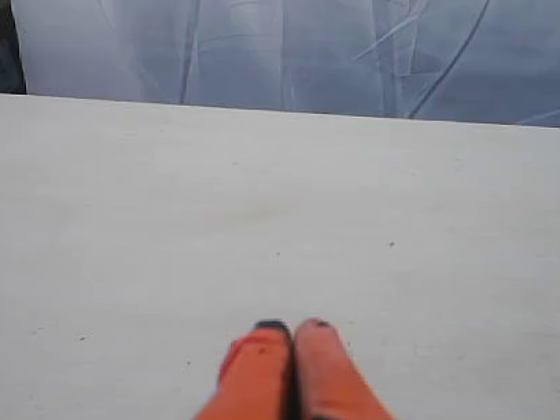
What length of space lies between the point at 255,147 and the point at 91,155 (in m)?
0.147

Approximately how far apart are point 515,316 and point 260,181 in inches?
9.20

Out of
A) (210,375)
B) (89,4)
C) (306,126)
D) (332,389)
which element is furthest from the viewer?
(89,4)

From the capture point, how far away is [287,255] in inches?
18.87

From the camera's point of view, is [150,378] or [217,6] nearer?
[150,378]

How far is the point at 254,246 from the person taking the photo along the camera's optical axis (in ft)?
1.599

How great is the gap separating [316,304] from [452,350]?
0.289ft

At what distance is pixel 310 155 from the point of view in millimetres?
615

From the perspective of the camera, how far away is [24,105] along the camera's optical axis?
68.3 cm

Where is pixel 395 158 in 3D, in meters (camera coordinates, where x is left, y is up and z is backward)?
(-0.107, 0.047, -0.618)

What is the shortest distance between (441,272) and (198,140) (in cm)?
27.2

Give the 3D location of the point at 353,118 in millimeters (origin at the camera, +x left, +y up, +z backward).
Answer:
(-76, 94, -693)

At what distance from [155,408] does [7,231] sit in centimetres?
20.7

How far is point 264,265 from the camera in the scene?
1.532ft

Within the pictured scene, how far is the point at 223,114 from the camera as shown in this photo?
688mm

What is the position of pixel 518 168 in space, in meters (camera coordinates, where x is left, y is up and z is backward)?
(-0.216, 0.038, -0.613)

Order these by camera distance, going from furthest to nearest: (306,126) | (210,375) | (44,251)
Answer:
(306,126), (44,251), (210,375)

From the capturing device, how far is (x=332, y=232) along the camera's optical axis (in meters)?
0.508

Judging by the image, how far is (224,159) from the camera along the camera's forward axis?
0.600m

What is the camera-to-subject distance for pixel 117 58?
80.4 cm

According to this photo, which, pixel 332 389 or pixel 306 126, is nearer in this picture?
pixel 332 389

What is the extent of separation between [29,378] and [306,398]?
0.317 metres

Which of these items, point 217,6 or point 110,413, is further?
point 217,6
